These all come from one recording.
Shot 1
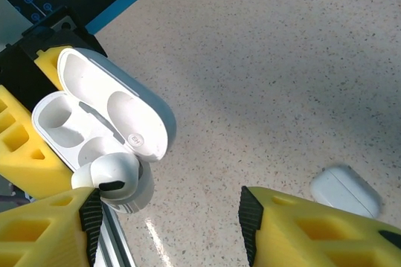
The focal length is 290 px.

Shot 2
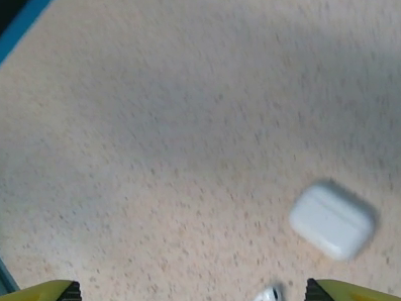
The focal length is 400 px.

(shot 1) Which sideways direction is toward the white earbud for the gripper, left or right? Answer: left
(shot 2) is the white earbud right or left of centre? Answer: right
